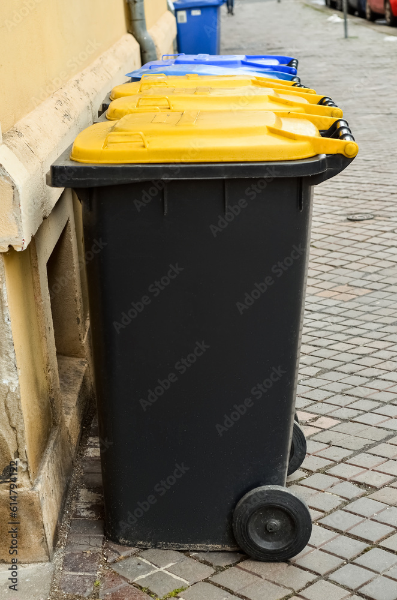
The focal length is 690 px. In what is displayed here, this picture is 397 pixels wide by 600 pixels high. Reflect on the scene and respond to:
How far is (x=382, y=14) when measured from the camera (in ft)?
76.0

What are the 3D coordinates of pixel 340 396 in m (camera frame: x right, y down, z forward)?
(0.79, 0.54, 3.87)

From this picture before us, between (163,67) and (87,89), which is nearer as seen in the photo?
(87,89)

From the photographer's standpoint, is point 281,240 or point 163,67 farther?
point 163,67

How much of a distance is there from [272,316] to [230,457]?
57 centimetres

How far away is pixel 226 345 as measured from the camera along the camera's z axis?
2475 millimetres

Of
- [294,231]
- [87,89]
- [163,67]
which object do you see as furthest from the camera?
[163,67]

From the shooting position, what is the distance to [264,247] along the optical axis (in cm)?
239

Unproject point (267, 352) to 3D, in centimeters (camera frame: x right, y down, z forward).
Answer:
(25, 19, 250)

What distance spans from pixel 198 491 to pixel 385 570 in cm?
75

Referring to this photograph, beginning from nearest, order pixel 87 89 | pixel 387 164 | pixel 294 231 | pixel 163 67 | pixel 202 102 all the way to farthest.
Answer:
pixel 294 231
pixel 202 102
pixel 87 89
pixel 163 67
pixel 387 164

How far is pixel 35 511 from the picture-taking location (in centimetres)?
255

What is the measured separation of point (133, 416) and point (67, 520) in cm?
65

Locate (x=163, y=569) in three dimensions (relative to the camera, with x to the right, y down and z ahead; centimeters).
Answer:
(-13, 102, 262)

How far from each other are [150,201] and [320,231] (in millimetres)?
4449

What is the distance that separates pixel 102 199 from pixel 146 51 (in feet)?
20.0

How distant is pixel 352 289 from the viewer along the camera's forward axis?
5320 mm

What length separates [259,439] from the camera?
261 cm

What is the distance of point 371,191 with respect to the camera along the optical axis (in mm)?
7684

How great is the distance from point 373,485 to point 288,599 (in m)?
0.82

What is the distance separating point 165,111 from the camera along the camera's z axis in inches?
112

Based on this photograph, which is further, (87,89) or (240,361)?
(87,89)

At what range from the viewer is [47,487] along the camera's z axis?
2666 millimetres
